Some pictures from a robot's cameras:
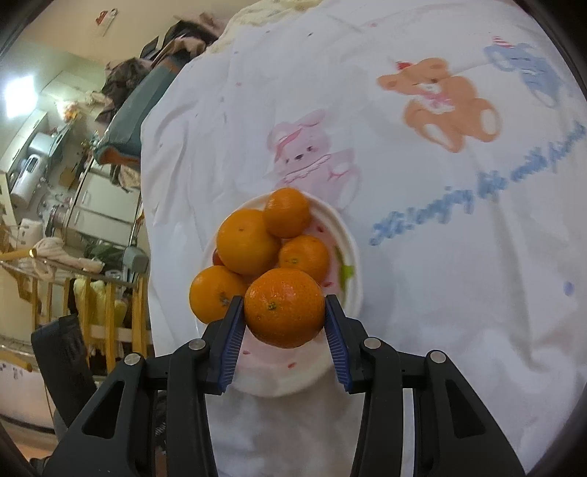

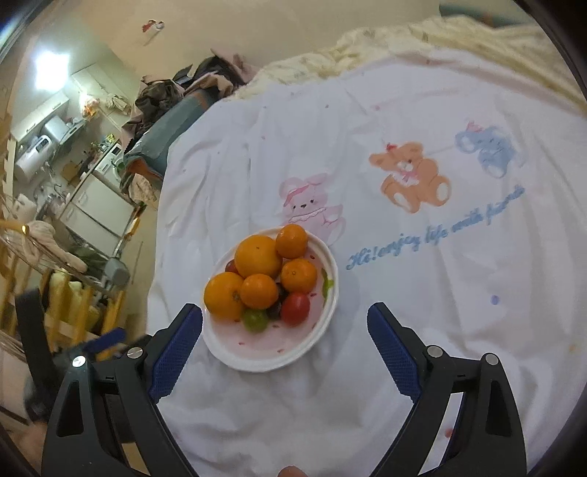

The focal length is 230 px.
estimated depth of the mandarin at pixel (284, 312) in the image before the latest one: 98mm
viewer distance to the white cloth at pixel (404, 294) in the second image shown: 206mm
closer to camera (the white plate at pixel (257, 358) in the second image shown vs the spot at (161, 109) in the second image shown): the white plate at pixel (257, 358) in the second image shown
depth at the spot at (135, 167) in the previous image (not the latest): 437mm
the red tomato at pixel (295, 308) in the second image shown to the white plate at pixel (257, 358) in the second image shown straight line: 74mm
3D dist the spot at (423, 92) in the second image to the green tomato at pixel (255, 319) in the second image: 542mm
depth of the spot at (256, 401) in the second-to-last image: 191mm
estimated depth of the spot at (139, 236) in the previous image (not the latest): 2021mm
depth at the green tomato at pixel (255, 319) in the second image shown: 258mm
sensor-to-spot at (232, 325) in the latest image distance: 289mm
